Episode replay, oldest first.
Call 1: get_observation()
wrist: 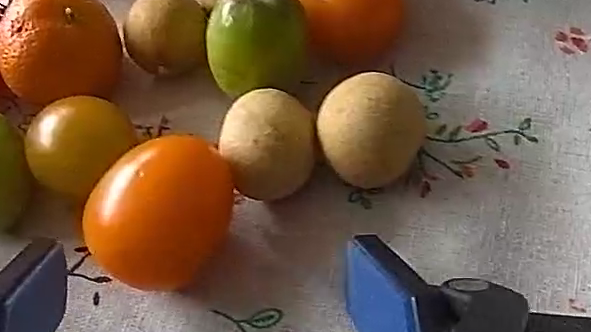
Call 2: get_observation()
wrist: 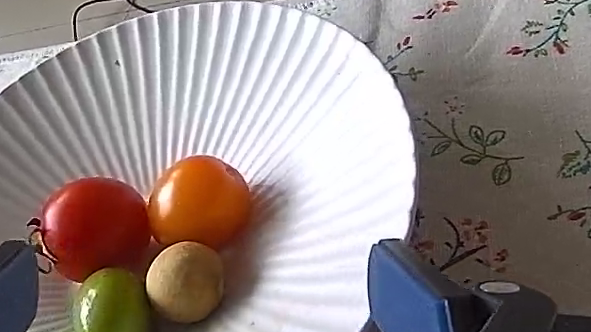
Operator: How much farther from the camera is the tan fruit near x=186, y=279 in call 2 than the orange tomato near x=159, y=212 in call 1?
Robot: 0.071 m
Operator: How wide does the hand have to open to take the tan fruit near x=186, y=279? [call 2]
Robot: About 0.025 m
